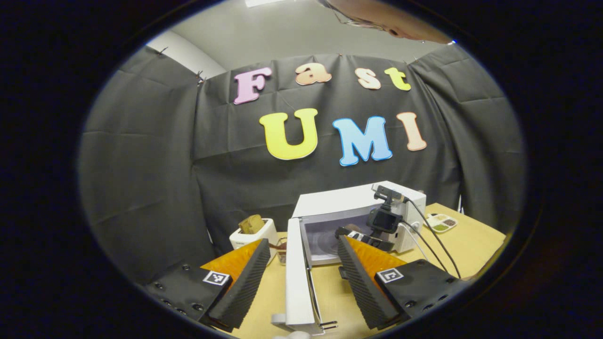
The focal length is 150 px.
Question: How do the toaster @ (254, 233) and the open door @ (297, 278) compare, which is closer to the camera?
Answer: open door

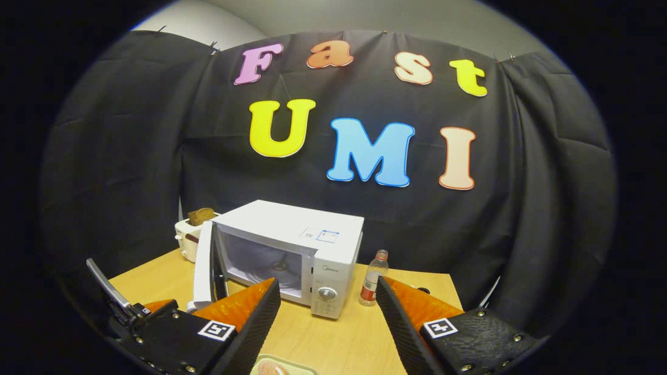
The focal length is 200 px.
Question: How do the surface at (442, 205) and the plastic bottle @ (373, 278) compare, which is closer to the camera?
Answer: plastic bottle @ (373, 278)

